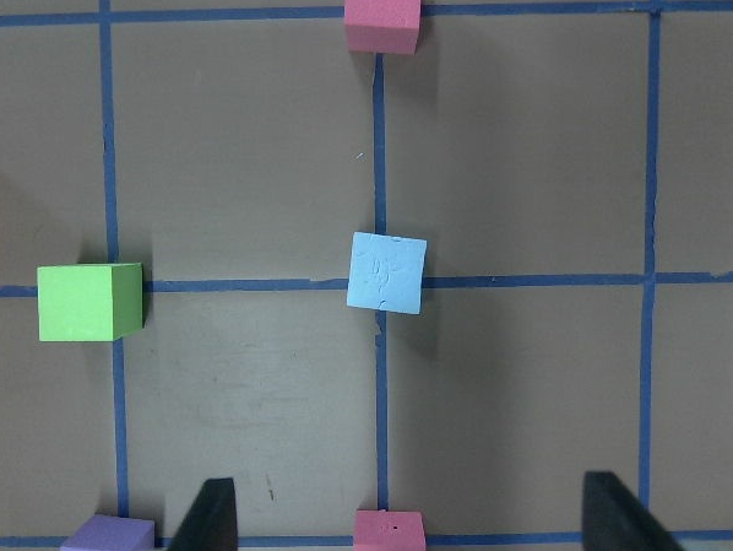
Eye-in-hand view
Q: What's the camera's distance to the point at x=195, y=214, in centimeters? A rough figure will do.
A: 51 cm
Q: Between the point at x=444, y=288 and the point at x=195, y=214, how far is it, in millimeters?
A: 234 mm
